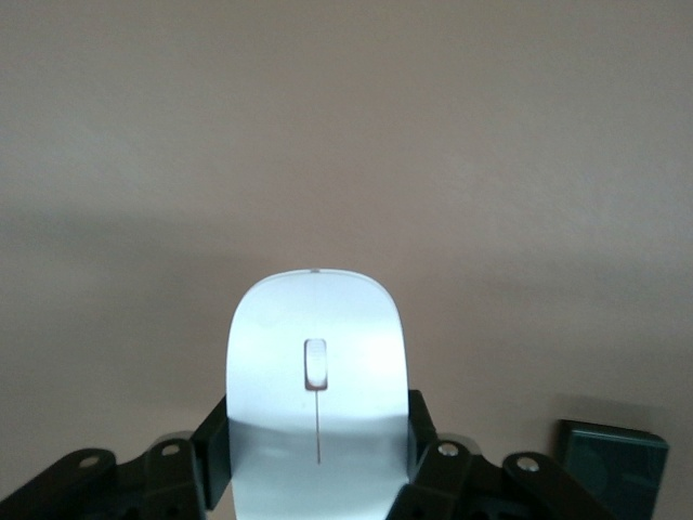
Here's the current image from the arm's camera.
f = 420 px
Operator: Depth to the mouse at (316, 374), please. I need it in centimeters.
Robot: 12.8 centimeters.
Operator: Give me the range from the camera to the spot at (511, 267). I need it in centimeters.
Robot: 29.2 centimeters.
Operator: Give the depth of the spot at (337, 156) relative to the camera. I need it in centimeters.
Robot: 28.4 centimeters.
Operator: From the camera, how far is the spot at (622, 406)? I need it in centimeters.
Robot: 30.4 centimeters.
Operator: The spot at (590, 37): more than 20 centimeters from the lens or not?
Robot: Yes.
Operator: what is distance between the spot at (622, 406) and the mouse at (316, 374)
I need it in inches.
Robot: 11.1 inches.
